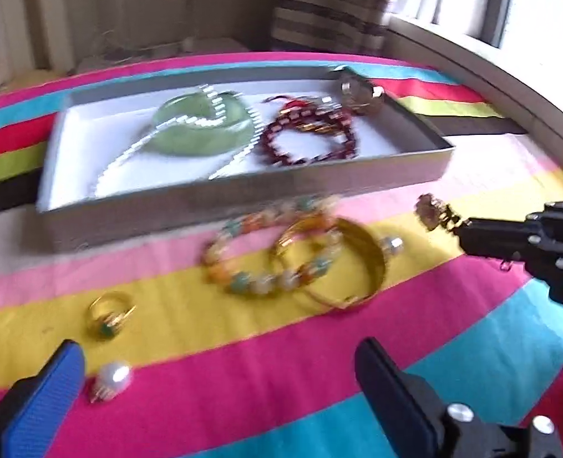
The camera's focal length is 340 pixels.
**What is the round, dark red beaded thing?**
A beaded bracelet

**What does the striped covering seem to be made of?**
Fabric

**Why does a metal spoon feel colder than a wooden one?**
Metal conducts heat away from your hand faster than wood does.

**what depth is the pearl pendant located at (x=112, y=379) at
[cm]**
11.4 cm

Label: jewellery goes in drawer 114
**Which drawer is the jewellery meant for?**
The jewellery is meant for drawer 114.

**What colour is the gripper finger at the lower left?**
The gripper finger at the lower left is blue.

